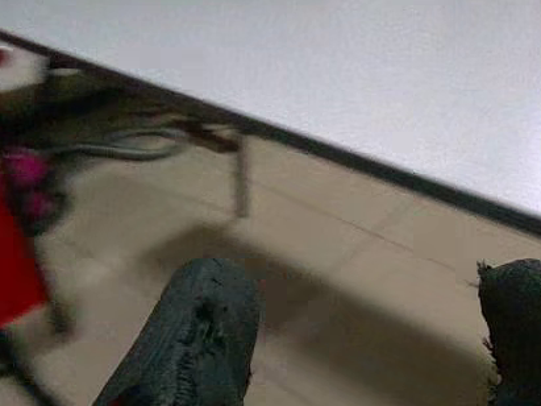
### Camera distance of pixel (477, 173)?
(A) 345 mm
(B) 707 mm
A

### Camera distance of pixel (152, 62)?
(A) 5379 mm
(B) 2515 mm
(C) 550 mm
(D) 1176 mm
C

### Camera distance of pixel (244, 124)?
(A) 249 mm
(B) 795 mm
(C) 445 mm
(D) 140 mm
C

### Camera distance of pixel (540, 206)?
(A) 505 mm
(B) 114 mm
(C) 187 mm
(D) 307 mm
D

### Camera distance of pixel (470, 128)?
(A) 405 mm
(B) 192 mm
A

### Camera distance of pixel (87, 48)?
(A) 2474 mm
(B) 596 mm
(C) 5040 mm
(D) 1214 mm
B

